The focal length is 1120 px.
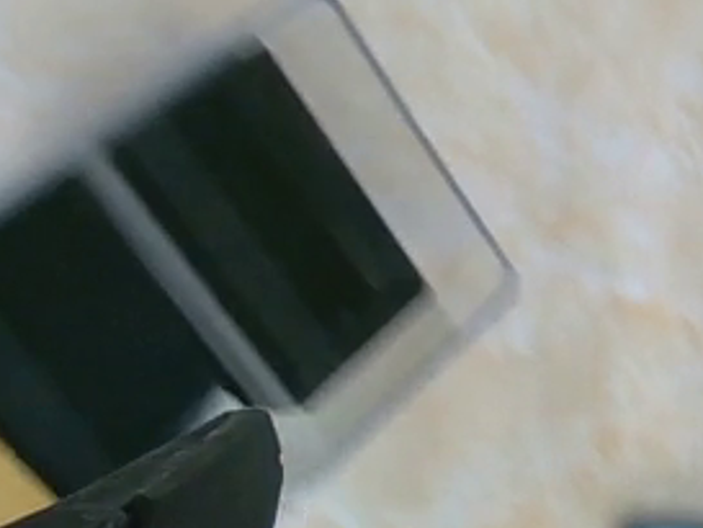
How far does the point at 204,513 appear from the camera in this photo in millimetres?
128

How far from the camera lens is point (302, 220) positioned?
0.315m

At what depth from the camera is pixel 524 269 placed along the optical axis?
0.378 m

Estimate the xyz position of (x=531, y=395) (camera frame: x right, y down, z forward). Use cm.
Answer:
(6.1, 4.5, 37.4)

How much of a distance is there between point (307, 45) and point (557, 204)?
0.109m

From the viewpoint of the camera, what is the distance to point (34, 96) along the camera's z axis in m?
0.310

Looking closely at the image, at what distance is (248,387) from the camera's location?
0.302m

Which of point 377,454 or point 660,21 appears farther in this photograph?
point 660,21

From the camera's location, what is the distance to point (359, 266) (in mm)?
322

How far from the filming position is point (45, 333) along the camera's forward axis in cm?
28.1

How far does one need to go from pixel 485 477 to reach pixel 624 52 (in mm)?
168

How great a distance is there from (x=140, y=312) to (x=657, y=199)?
20.8cm

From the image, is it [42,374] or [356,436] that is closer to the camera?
[42,374]

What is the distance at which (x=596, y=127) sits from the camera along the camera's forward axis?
40.0 centimetres

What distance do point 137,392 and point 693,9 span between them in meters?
0.271

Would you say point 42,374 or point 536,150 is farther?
point 536,150

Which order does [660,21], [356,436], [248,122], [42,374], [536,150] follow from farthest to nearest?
[660,21] → [536,150] → [356,436] → [248,122] → [42,374]

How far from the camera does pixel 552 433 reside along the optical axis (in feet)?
1.233

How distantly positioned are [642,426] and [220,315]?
0.174 metres

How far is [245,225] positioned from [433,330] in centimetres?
7.2

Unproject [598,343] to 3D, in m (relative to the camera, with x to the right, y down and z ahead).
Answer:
(0.088, 0.029, 0.390)

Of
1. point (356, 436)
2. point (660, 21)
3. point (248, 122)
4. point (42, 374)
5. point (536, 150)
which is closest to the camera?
point (42, 374)

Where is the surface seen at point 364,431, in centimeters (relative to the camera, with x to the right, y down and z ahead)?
(0.5, 5.0, 33.6)
